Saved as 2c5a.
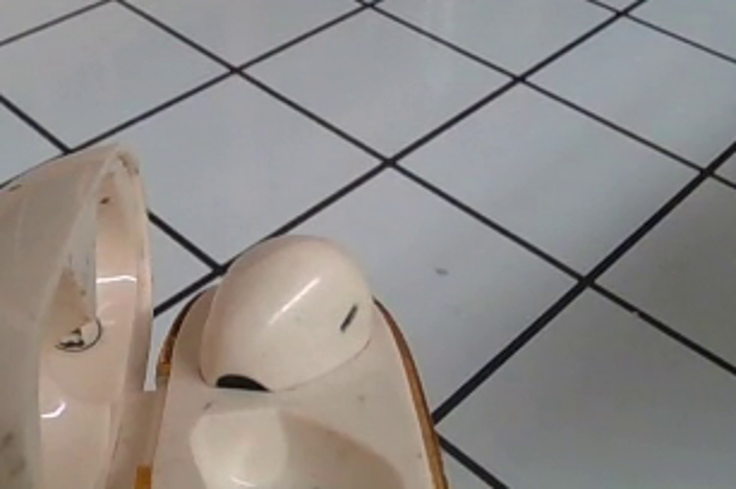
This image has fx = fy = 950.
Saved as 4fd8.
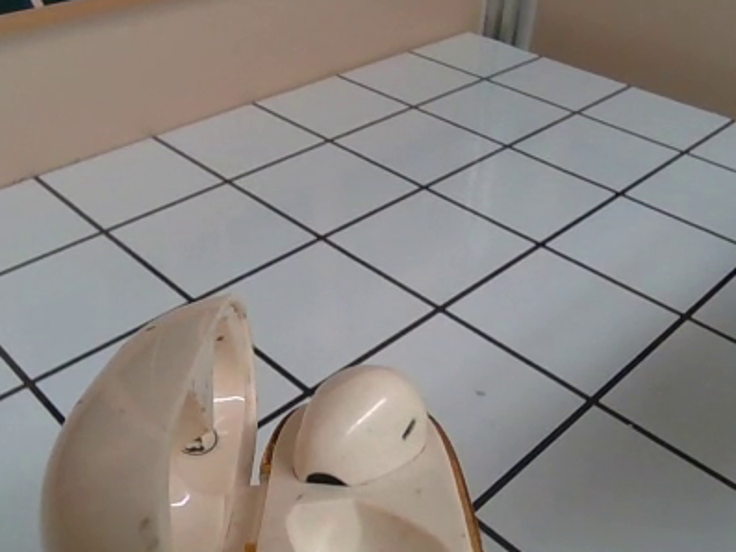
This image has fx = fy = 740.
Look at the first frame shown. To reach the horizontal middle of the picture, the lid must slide right.
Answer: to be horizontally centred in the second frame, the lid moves right.
